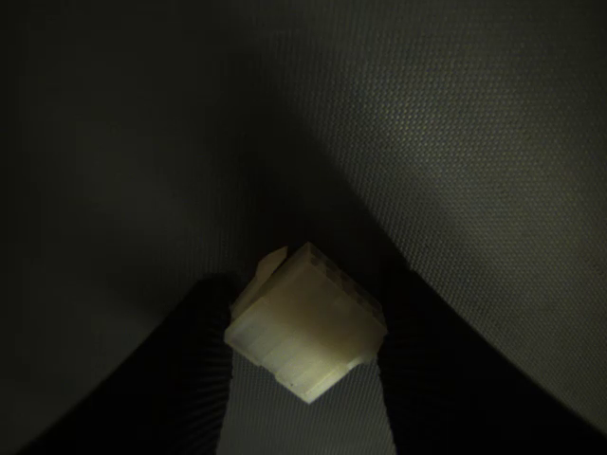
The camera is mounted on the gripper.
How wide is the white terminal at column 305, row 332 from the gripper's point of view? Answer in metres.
0.028 m
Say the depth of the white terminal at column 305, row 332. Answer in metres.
0.117 m
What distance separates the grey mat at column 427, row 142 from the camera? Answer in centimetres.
11.8 cm
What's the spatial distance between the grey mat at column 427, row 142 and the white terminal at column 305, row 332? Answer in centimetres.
4.6 cm
